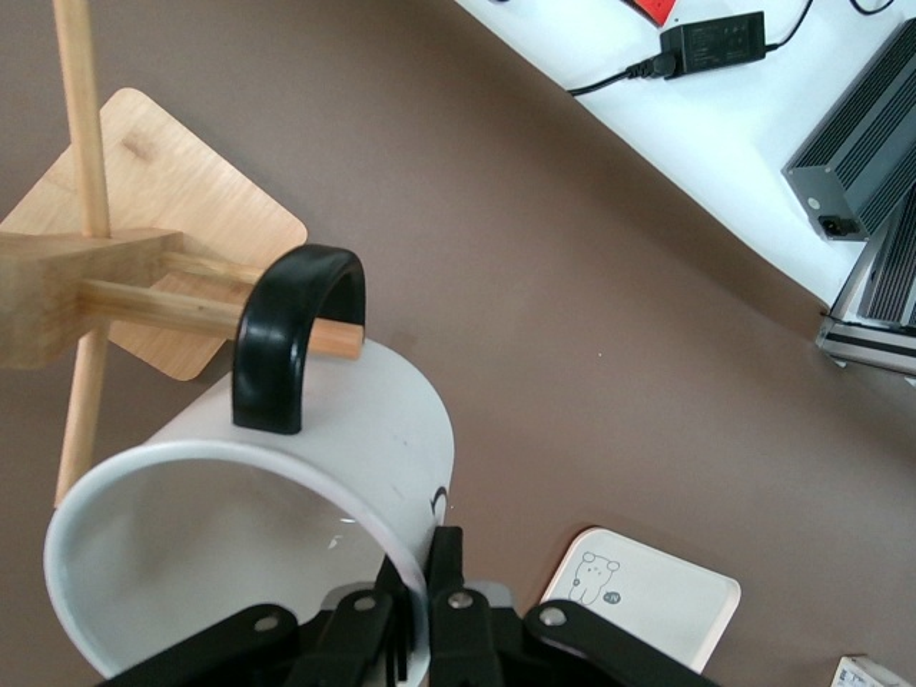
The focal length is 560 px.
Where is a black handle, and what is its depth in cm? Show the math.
Pixel: (312, 282)
Opposite edges: (237, 423), (344, 249)
Size in pixels = sqrt((344 - 237)^2 + (423 - 249)^2) = 204 px
Physical size ≈ 4.7 cm
Distance from the camera = focal length * physical size / size in pixels = 560 * 4.7 / 204 = 12.9 cm
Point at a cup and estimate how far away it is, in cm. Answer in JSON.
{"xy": [304, 473], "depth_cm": 11.4}
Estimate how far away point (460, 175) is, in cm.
49.2
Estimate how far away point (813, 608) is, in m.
0.825
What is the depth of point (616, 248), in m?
0.567
